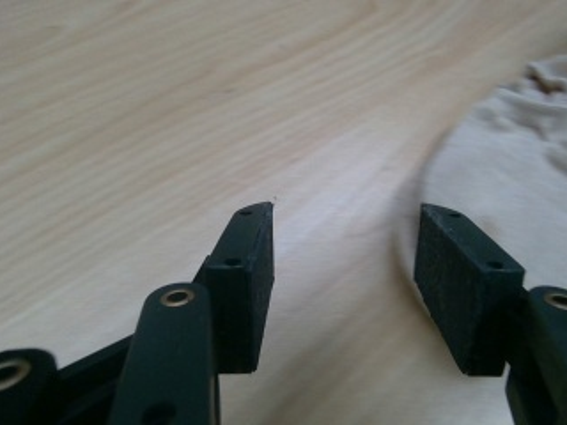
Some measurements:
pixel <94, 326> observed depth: 140 millimetres
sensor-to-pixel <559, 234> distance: 152 millimetres
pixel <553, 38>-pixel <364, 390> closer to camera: Pixel <364, 390>
